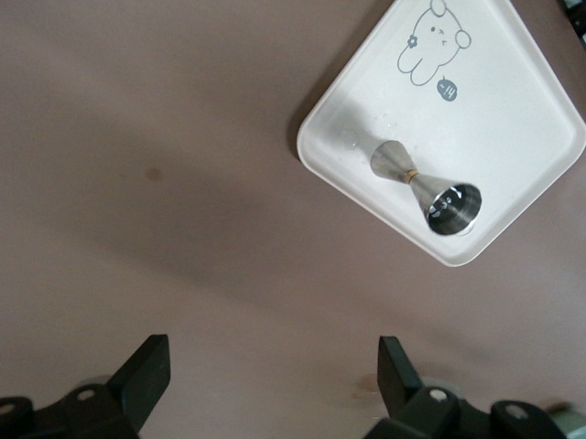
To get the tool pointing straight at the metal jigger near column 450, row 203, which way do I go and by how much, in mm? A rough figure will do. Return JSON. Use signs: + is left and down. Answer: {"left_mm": -130, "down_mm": -68}
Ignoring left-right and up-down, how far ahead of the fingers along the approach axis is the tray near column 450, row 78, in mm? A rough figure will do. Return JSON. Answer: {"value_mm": 191}
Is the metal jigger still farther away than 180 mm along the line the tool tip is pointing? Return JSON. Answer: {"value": false}
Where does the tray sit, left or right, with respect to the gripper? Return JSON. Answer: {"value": "right"}
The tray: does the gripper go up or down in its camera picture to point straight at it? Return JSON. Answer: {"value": "up"}
